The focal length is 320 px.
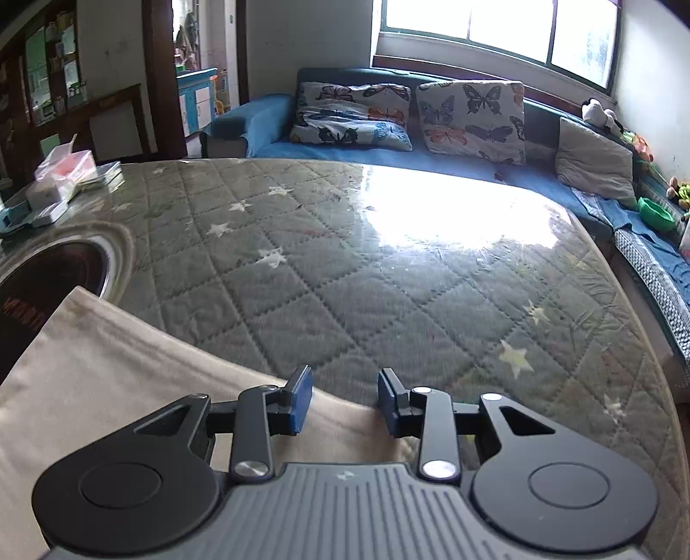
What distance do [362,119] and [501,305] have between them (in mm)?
1499

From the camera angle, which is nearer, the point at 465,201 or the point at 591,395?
the point at 591,395

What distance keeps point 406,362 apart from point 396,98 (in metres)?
1.670

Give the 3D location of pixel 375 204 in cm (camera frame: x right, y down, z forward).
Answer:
(3.0, -9.7, 31.7)

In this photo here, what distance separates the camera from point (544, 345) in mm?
193

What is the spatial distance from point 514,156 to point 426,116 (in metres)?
0.519

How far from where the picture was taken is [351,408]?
0.486 ft

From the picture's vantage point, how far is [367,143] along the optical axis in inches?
53.67

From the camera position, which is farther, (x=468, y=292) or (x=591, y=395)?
(x=468, y=292)

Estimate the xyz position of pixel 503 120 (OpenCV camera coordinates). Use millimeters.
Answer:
(836, -947, 1352)

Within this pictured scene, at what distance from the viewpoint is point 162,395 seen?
0.150 metres

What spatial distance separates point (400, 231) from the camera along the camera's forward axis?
0.926 ft

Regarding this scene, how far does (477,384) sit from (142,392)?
0.194 metres

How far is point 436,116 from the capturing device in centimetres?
143.0

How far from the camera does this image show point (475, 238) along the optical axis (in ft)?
0.924

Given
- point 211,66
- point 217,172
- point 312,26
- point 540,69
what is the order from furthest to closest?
point 211,66, point 540,69, point 312,26, point 217,172

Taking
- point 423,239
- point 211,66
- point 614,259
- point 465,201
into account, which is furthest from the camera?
point 211,66

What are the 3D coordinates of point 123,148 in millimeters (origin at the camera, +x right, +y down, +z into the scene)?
(-1784, -1209, 1893)

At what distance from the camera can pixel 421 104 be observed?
1427 millimetres

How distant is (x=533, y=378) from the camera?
174 mm

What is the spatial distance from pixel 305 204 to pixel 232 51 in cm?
442.6

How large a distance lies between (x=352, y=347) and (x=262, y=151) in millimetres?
1295

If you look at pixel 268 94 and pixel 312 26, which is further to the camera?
pixel 268 94
